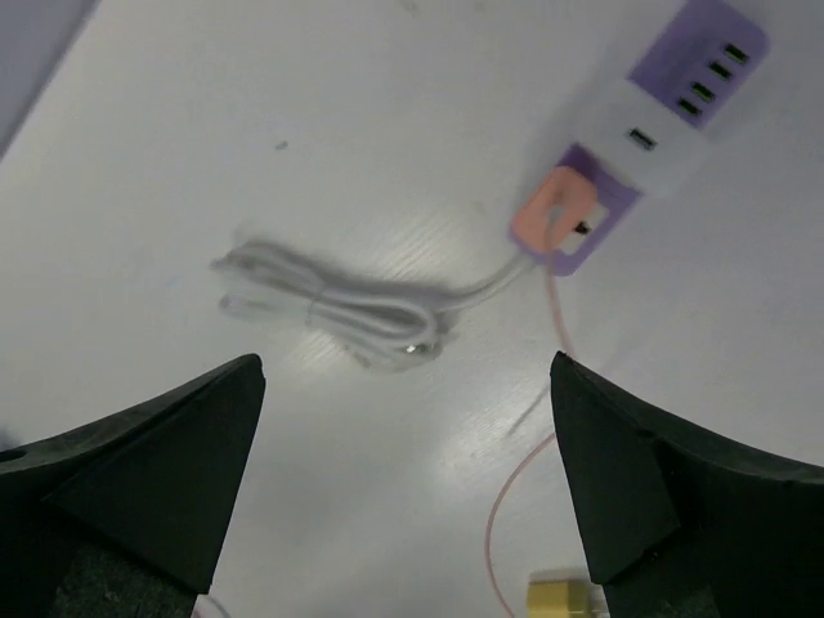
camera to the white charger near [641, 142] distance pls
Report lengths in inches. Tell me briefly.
The depth of the white charger near [641, 142] is 8.6 in.
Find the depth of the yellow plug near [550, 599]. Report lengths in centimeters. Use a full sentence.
The estimated depth of the yellow plug near [550, 599] from the camera is 37.3 cm.
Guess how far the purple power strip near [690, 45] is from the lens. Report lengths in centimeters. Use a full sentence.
In this image, the depth of the purple power strip near [690, 45] is roughly 25.8 cm.
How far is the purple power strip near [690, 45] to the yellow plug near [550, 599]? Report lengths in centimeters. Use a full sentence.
The segment joining the purple power strip near [690, 45] and the yellow plug near [550, 599] has a length of 37.3 cm.
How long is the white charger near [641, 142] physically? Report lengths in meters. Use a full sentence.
The maximum extent of the white charger near [641, 142] is roughly 0.052 m.
